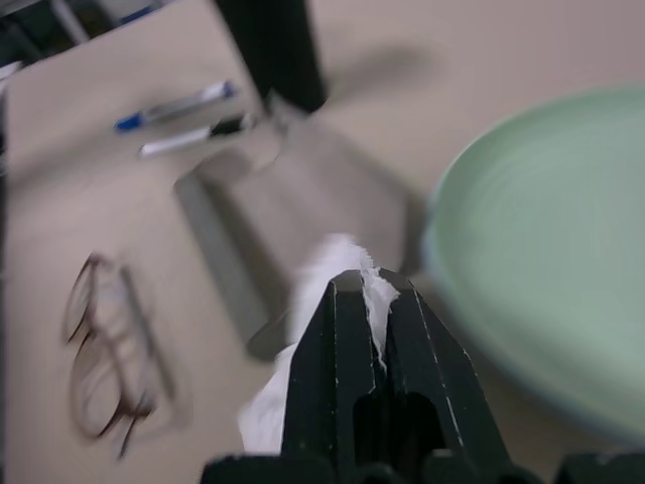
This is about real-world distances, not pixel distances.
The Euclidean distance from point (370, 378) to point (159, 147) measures 14.2 inches.
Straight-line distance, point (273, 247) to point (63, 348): 5.9 inches.
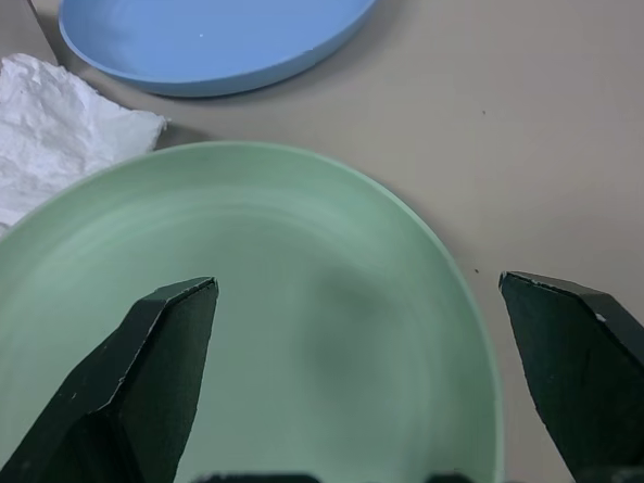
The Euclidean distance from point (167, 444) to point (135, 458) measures 0.4 inches.
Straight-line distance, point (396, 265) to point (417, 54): 4.9 inches.
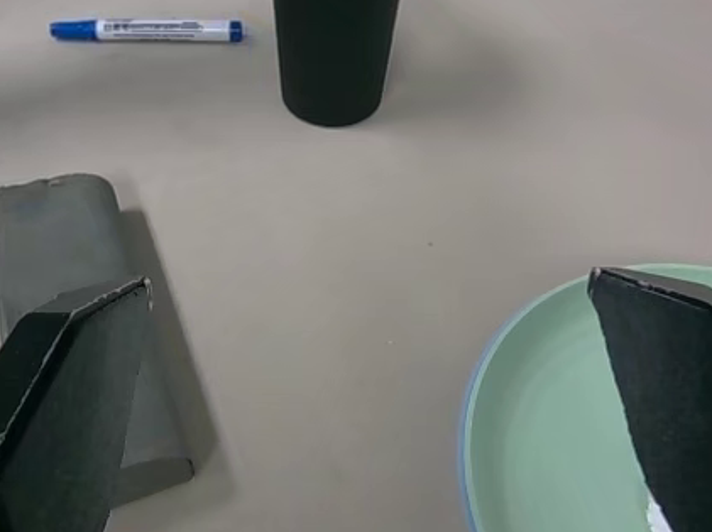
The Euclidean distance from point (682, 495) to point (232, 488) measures 7.6 inches.
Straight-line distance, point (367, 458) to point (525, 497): 2.3 inches.
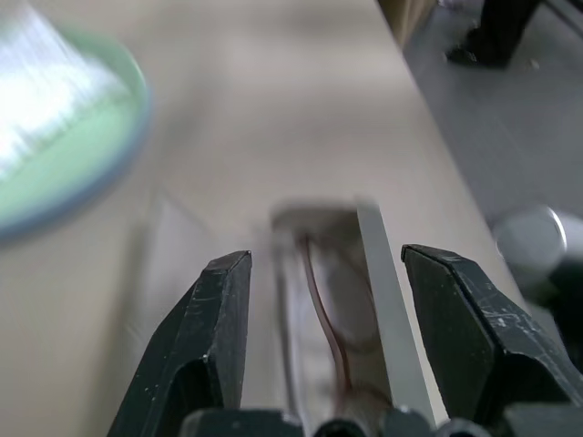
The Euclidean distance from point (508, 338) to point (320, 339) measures 5.3 inches.
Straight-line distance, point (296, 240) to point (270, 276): 1.1 inches.
